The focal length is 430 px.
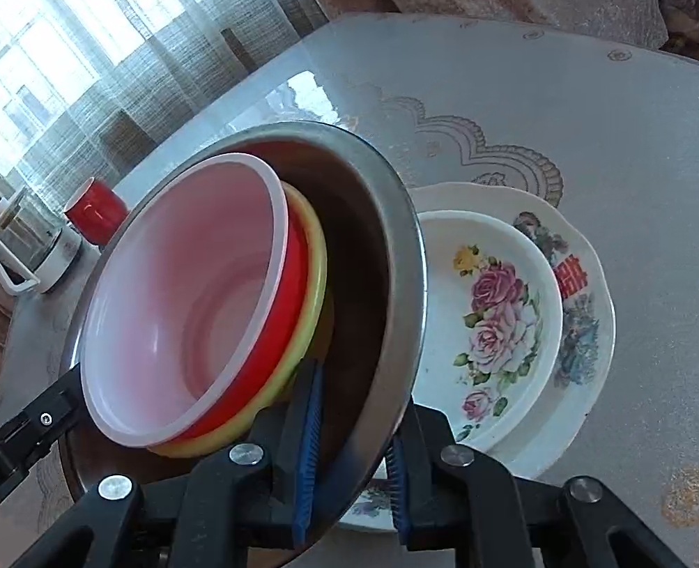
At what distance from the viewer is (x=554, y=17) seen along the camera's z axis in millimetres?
848

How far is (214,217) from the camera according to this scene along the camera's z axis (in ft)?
0.54

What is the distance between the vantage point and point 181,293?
0.18m

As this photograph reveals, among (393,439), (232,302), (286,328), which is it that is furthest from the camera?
(232,302)

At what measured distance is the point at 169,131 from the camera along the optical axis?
3.371 ft

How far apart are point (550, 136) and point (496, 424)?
0.24 metres

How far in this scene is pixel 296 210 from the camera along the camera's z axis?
12.8 cm

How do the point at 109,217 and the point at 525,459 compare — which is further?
the point at 109,217

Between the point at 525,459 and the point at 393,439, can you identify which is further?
the point at 525,459

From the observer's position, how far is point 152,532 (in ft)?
0.21

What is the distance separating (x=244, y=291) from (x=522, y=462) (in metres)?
0.13

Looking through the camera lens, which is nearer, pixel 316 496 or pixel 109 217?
pixel 316 496

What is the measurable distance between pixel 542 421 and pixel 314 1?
109.3 centimetres

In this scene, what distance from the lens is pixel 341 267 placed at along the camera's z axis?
0.13 metres

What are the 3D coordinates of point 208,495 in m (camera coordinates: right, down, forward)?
(-0.024, 0.037, 0.065)

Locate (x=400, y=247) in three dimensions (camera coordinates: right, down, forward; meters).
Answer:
(0.013, -0.009, 0.105)

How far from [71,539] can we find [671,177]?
33.3cm

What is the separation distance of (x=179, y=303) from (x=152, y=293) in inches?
0.51

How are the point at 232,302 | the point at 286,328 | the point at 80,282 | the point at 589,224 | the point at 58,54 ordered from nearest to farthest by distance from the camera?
1. the point at 286,328
2. the point at 232,302
3. the point at 589,224
4. the point at 80,282
5. the point at 58,54

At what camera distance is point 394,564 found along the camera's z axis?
176 millimetres

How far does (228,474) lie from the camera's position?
71 mm

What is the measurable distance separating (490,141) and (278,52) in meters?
0.92

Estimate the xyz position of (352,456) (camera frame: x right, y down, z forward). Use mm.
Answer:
(1, 38, 90)
